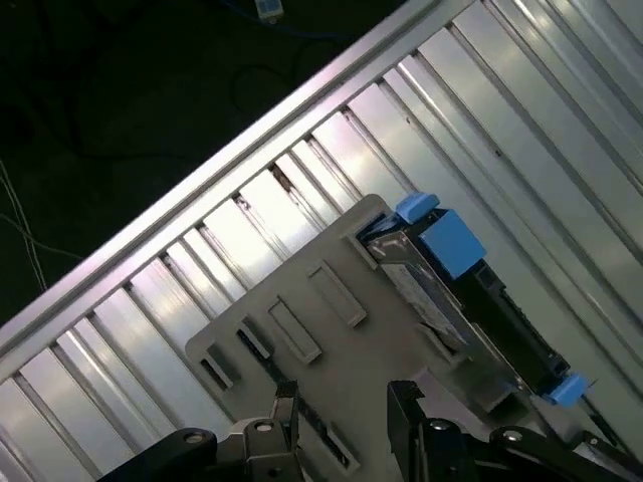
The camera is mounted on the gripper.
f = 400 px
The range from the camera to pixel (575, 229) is 33.8 cm.
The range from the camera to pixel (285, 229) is 33.5 cm.
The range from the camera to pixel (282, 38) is 114.8 cm.
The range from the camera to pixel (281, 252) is 33.7 cm.
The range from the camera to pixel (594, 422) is 33.6 cm.
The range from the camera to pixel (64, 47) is 112.9 cm.
